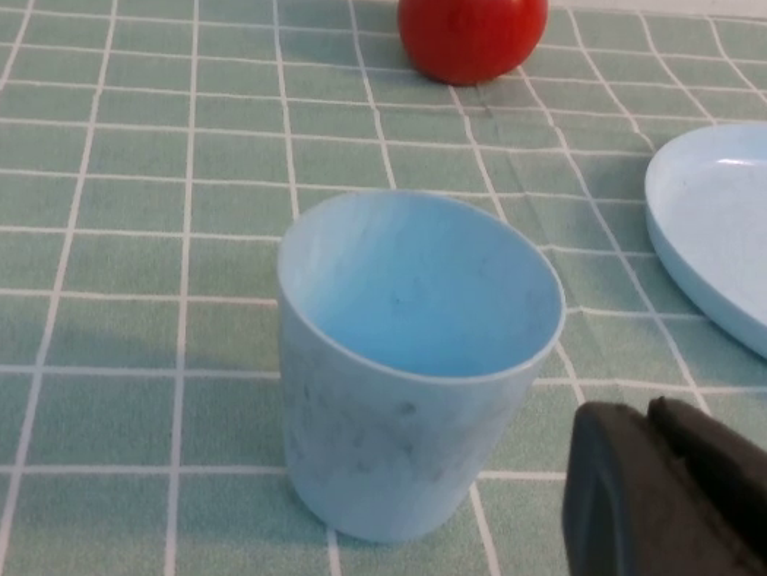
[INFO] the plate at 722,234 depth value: 40.0 cm
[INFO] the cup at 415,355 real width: 6.7 cm
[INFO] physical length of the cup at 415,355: 10.1 cm
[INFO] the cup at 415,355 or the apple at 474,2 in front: the cup
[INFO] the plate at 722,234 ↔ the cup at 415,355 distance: 19.4 cm
